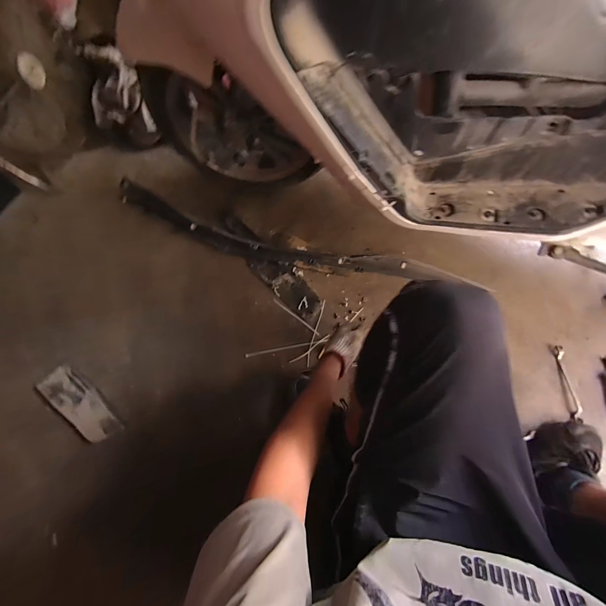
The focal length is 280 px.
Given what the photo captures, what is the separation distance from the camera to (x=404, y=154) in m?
0.533

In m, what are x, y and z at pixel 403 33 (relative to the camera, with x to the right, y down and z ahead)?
(0.129, -0.347, 0.366)

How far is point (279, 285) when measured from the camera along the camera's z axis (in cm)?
81.7

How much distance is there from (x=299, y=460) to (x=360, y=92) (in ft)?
1.821

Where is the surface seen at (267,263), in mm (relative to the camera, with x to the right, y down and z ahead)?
(-105, -116, 839)

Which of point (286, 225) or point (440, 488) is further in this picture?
point (286, 225)

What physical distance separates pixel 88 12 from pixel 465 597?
5.833ft

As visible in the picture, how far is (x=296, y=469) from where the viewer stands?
1.249 ft

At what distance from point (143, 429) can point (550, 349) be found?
3.642 feet

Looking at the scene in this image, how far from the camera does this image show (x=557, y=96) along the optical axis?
0.437 m

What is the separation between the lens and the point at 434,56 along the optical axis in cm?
38.8

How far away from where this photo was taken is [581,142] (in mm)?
482

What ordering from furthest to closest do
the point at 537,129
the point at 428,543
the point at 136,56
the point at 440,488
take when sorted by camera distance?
the point at 136,56 > the point at 537,129 > the point at 440,488 > the point at 428,543

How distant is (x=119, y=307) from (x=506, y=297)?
1152 mm

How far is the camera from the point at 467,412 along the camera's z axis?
315 mm

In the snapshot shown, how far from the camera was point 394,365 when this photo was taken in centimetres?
34.0

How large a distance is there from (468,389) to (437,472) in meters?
0.100

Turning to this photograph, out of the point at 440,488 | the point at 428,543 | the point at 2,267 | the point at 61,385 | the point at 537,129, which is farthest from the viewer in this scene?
the point at 2,267

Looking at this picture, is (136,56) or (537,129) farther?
(136,56)

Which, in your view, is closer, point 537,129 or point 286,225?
point 537,129

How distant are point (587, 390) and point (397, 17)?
36.94 inches

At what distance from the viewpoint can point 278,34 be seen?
31.9 cm

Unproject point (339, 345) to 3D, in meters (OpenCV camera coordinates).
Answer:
(0.072, 0.083, 0.556)
